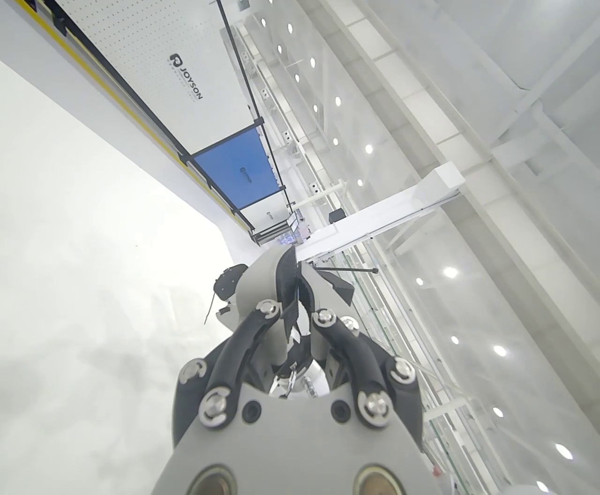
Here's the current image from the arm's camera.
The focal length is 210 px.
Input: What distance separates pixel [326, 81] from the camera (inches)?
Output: 165.0 in
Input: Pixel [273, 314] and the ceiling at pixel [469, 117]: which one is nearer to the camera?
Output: Pixel [273, 314]
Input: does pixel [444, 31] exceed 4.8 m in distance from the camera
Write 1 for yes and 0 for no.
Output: 0
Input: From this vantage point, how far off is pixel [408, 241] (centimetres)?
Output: 398.7 cm
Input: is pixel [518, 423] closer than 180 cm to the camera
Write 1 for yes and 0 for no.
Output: 0
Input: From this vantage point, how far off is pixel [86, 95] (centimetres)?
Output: 108.6 cm
